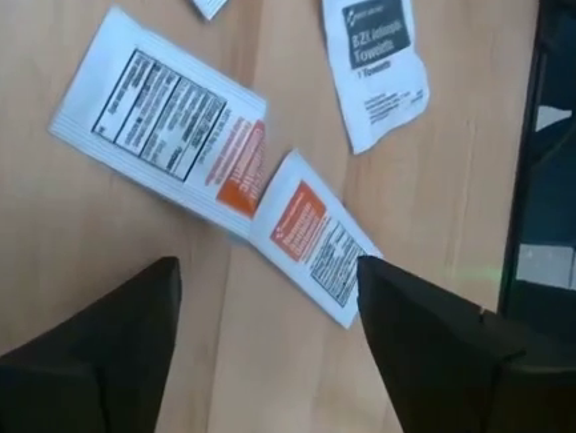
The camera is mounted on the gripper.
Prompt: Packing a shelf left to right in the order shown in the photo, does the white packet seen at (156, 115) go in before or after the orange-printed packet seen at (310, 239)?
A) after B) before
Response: B

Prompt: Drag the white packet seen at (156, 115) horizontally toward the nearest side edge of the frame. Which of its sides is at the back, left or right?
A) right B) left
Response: A

